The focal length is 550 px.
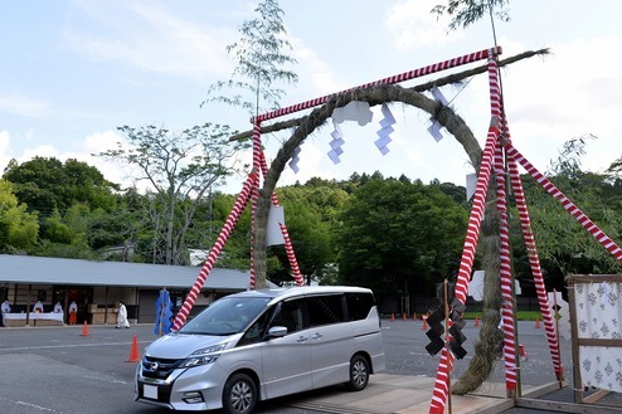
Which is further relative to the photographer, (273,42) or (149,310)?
(149,310)

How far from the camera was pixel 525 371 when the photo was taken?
39.9 ft

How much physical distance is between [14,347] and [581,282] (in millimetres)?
16817

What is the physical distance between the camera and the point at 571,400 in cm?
890

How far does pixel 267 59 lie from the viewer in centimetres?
1493

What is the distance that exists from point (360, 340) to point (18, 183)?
5744 centimetres

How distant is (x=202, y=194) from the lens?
40.9 meters

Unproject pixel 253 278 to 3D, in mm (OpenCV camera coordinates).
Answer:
(-1283, 1597, 12322)

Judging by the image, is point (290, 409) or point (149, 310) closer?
point (290, 409)

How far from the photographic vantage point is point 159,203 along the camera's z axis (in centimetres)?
4359

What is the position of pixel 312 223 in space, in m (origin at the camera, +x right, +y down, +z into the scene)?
(0.17, 1.72, 58.52)

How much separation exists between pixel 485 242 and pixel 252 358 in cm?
407

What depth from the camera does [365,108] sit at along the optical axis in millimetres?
10371

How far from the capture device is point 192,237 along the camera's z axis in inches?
1684

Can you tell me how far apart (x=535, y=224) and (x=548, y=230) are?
62cm

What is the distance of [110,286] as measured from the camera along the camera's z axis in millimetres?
31400

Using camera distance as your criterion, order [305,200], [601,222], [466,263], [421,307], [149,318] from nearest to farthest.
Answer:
[466,263]
[601,222]
[149,318]
[421,307]
[305,200]

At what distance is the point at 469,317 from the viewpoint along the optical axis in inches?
1605

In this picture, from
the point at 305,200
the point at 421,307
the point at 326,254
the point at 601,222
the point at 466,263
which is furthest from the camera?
the point at 305,200

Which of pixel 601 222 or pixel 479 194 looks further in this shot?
pixel 601 222

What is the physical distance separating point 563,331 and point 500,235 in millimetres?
4225

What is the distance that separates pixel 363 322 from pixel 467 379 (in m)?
1.88

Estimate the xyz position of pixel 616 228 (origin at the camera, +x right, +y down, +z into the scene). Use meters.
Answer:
(15.03, 1.05, 27.93)
